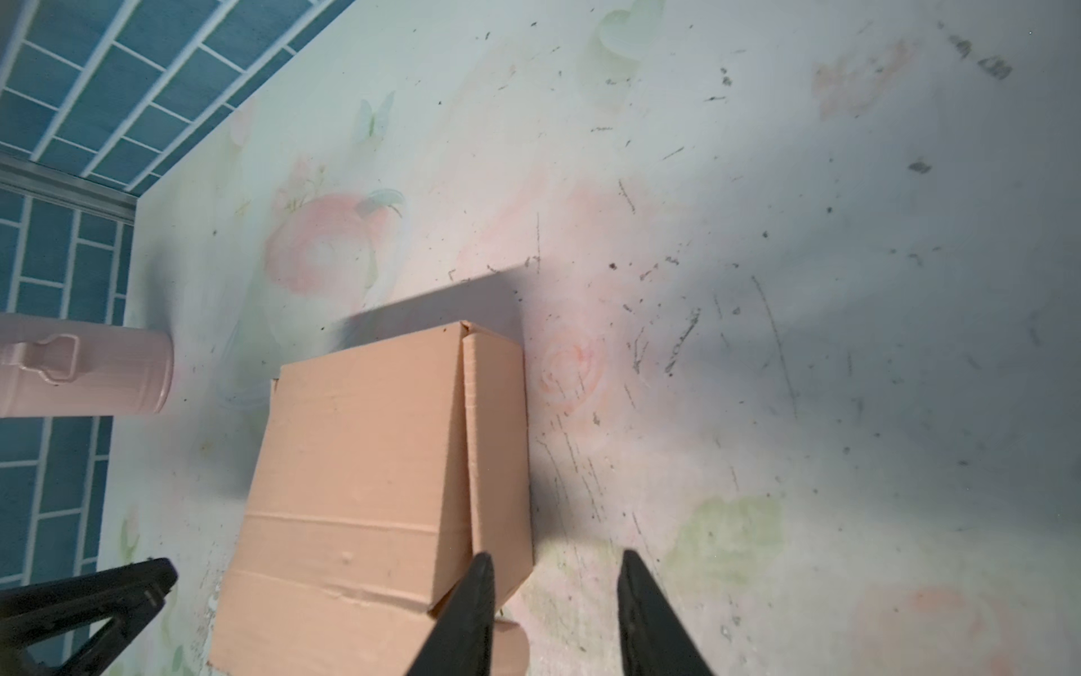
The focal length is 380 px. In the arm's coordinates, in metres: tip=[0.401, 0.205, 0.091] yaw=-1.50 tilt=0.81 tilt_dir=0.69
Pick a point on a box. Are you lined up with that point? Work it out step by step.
Box: at (392, 480)
Where the gripper would land, going straight down: (641, 510)
Error right in the picture ≈ -0.087 m
Error up in the picture ≈ 0.012 m
Picture right, in the arm's axes = (cos(yaw), sin(yaw)) = (cos(-1.50), sin(-1.50)) = (0.071, -0.997)
Picture up, in the arm's axes = (-sin(yaw), cos(yaw)) = (0.997, 0.071)
Move = error right × picture right + error up × picture up = -0.087 × (0.071, -0.997) + 0.012 × (0.997, 0.071) = (0.006, 0.088) m
Goal = tip + move = (0.401, 0.205) + (0.006, 0.088) = (0.407, 0.293) m
Length of the move = √(0.006² + 0.088²) = 0.088 m
Lined up (within 0.02 m)? 0.088 ≥ 0.02, so no
